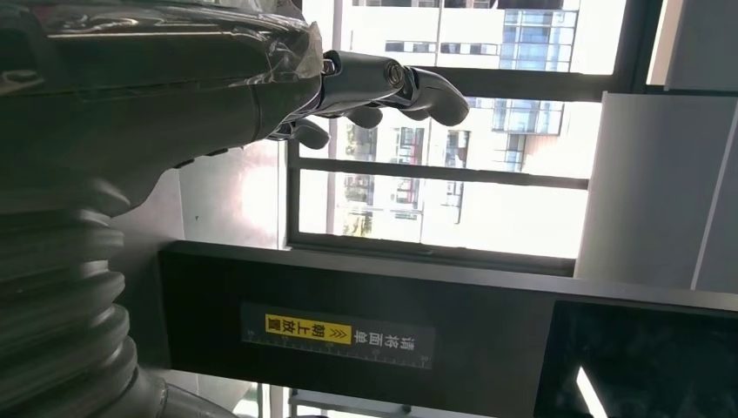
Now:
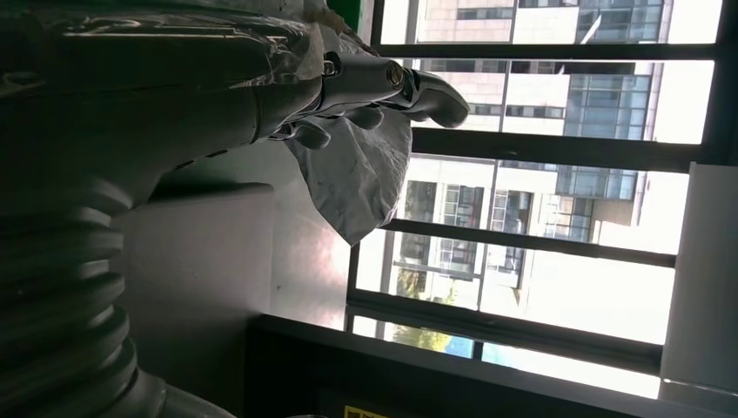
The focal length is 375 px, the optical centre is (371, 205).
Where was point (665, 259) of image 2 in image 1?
[582, 184]
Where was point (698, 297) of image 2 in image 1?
[608, 216]
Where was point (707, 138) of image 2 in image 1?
[618, 68]
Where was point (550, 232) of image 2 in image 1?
[486, 167]
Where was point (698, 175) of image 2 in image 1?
[609, 104]
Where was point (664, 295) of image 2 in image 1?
[578, 215]
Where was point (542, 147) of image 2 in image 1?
[478, 82]
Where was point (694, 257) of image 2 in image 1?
[604, 178]
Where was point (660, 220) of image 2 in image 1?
[581, 150]
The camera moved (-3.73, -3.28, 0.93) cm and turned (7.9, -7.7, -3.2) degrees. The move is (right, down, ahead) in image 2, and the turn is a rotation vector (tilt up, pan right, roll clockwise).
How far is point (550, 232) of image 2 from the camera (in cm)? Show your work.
In image 1: (486, 167)
Lens distortion: small
With the camera's turn undone = (486, 167) rotated by (-7.9, 7.7, 3.2) degrees = (544, 227)
Disparity in x = 544 - 550 = -6 px, too small to triangulate
Depth ≈ 175.5 cm
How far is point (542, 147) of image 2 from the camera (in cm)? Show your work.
In image 1: (478, 82)
Lens distortion: small
With the camera's turn undone = (478, 82) rotated by (-7.9, 7.7, 3.2) degrees = (536, 140)
Disparity in y = 140 - 147 = -7 px, too small to triangulate
Depth ≈ 171.6 cm
